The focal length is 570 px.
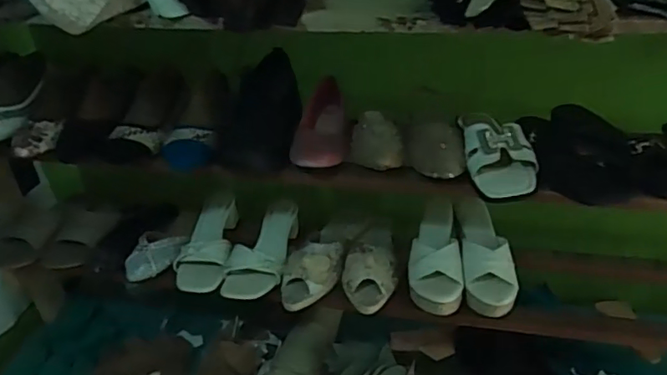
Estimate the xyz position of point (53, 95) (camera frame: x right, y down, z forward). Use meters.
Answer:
(-0.442, -0.146, 0.900)

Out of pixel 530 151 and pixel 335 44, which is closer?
pixel 530 151

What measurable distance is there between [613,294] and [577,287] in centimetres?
7.7

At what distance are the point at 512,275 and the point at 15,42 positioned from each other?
3.430 feet

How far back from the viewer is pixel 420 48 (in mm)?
1030

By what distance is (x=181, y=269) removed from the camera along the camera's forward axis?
0.952m

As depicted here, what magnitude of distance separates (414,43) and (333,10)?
1.215 feet

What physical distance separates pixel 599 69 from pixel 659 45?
0.093 m

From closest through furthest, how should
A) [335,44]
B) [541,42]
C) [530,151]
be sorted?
[530,151] → [541,42] → [335,44]

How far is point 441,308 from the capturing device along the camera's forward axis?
82.3 cm

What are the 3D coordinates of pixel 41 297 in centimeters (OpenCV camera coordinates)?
(-62.7, 23.6, 122.2)

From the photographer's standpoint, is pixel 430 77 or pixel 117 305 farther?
pixel 117 305

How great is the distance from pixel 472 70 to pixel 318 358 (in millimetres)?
581

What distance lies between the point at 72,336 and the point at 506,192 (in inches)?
35.49

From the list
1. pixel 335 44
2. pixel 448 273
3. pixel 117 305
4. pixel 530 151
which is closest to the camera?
pixel 530 151

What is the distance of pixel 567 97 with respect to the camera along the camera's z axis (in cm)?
94.9

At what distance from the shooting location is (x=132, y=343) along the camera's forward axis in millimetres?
1134

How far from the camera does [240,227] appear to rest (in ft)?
3.606

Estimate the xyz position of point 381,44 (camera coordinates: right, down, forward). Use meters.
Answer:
(0.088, -0.261, 1.045)

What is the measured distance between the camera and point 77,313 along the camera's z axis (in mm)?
1191

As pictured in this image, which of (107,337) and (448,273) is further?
(107,337)

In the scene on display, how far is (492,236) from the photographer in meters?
0.914

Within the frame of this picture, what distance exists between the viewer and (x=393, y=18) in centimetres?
67.2
